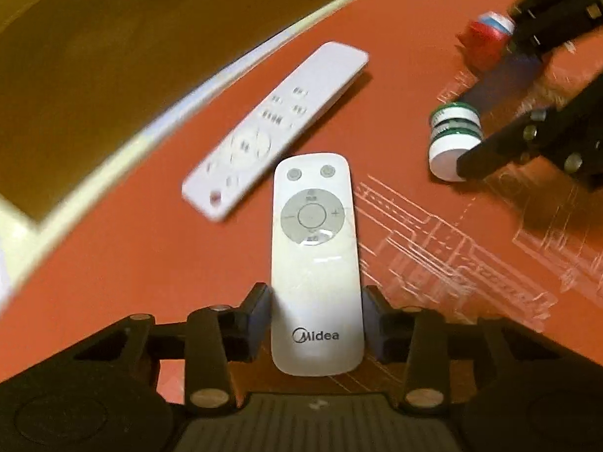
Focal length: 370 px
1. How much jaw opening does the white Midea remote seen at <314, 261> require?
40 mm.
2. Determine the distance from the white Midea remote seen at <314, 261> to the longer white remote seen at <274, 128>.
89 mm.
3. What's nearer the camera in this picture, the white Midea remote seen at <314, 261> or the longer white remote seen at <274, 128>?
The white Midea remote.
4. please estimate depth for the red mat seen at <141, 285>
186 mm.
